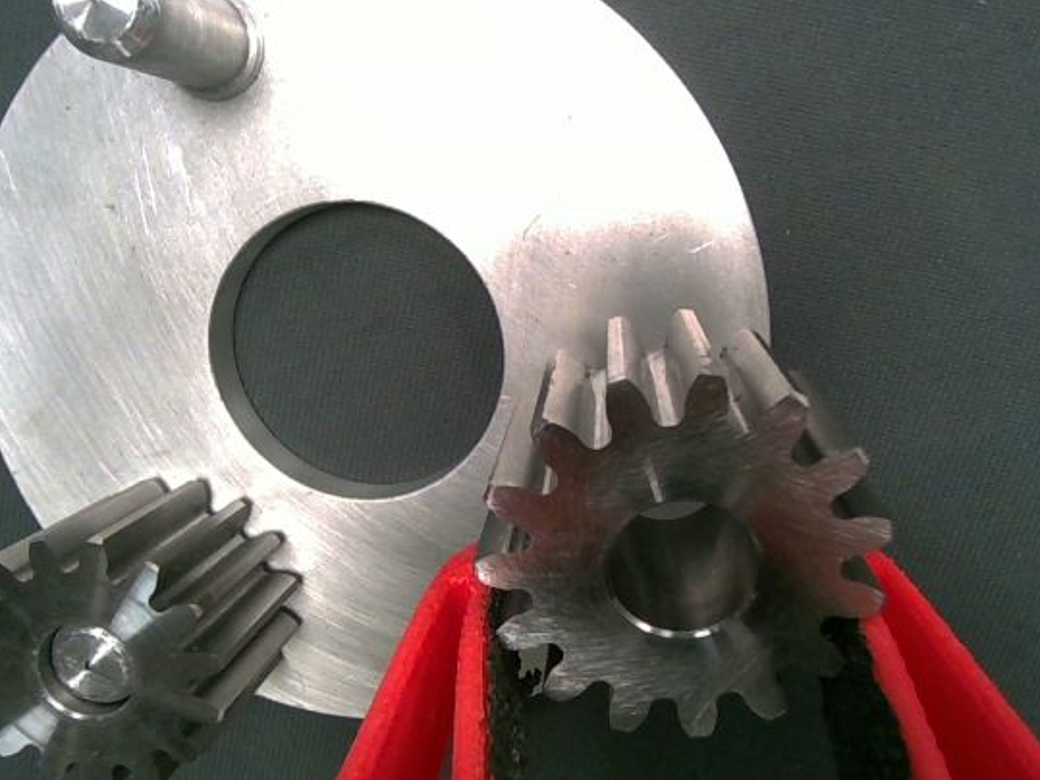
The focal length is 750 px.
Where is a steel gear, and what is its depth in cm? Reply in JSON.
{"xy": [128, 622], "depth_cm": 10.5}
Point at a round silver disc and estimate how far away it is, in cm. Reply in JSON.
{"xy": [444, 82], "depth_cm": 11.5}
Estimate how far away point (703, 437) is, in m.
0.07
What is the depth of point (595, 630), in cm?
7.5
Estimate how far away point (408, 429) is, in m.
0.13
